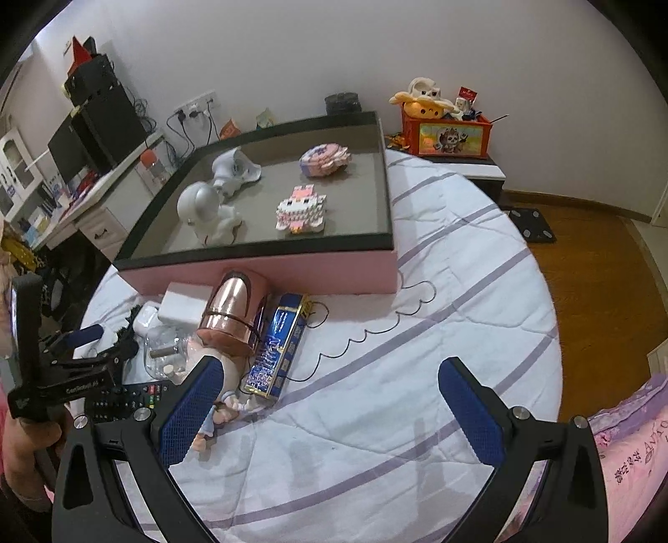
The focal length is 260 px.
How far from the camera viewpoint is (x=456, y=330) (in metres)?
0.159

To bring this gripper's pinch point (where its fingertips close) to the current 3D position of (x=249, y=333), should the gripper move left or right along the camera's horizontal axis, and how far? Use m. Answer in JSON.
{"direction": "left", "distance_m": 0.054}

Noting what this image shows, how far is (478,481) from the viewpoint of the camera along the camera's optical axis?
10.0cm

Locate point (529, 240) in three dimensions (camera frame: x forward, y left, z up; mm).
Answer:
(984, -998, 227)

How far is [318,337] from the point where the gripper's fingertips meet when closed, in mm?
50

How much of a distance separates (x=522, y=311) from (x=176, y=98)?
1.394m

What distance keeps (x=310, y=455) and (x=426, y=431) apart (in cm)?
7.1

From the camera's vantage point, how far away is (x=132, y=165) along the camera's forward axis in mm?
787

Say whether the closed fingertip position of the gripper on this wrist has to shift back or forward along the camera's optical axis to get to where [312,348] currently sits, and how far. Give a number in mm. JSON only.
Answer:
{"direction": "forward", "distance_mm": 46}

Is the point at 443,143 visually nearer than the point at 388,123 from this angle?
Yes

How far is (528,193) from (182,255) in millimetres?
1638

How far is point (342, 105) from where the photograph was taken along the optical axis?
770 millimetres

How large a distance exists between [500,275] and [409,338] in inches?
3.76

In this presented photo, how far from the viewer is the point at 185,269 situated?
0.190 meters

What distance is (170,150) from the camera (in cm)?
100.0

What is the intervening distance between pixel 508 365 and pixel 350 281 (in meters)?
0.127

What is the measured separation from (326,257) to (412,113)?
0.822 m

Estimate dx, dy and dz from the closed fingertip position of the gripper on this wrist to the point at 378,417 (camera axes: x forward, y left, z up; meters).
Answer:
(0.010, -0.028, -0.042)

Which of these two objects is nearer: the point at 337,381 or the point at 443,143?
the point at 337,381

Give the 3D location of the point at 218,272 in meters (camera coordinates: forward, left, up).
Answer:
(0.189, 0.087, 0.010)

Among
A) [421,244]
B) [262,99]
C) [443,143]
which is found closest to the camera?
[421,244]

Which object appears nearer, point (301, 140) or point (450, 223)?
point (450, 223)

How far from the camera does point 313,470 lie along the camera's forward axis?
126 mm

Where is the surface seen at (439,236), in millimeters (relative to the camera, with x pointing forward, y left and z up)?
(206, -96, 43)

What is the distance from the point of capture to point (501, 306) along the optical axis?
0.160 m

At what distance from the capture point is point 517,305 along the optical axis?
15.7 cm

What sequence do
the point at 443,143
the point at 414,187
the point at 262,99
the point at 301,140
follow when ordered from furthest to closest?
the point at 262,99, the point at 443,143, the point at 301,140, the point at 414,187
